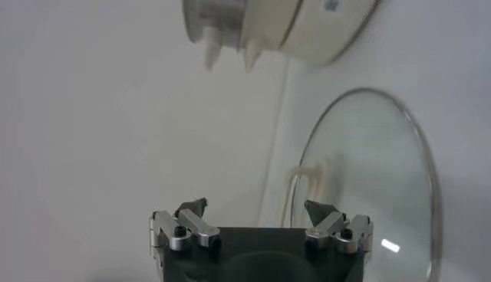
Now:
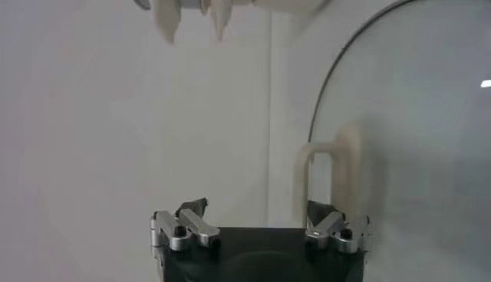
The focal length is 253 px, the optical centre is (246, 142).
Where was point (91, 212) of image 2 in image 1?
[111, 189]
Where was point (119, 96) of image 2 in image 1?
[150, 95]
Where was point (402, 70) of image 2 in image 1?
[363, 131]
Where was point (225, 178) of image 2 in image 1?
[228, 179]
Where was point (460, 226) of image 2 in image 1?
[374, 234]
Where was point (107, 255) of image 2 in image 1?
[118, 228]
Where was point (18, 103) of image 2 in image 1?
[66, 89]
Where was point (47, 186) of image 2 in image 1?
[79, 162]
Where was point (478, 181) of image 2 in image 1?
[385, 209]
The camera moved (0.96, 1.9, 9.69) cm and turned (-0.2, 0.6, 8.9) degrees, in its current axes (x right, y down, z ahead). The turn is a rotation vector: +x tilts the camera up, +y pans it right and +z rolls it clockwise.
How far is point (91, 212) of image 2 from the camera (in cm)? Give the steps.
In image 1: (111, 189)
Lens distortion: small
Without the rotation = (111, 189) rotated by (0.2, -0.6, -8.9) degrees = (117, 209)
Parallax in x = 117 − 91 = 26 px
Pixels from centre = 117 − 246 = -129 px
Depth = (focal length × move right − pixels from centre × move ahead) ÷ parallax = (253 × 0.96 − (-129) × 9.69) ÷ 26 = (242.88 − (-1250.01)) ÷ 26 = 1492.89 ÷ 26 = 57.4 cm
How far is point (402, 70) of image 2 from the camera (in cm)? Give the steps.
In image 1: (363, 131)
Lens distortion: small
Without the rotation = (363, 131) rotated by (0.2, -0.6, -8.9) degrees = (357, 112)
Parallax in x = 357 − 402 = -45 px
Pixels from centre = 357 − 246 = 111 px
Depth = (focal length × move right − pixels from centre × move ahead) ÷ parallax = (253 × 0.96 − 111 × 9.69) ÷ (-45) = (242.88 − 1075.59) ÷ (-45) = -832.71 ÷ (-45) = 18.5 cm
